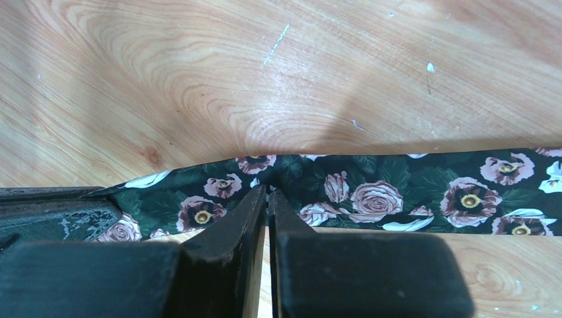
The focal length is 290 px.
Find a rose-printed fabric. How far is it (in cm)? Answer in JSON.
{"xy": [478, 192], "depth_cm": 12.5}
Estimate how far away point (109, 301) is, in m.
0.029
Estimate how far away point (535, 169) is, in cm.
11.8
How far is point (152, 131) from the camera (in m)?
0.175
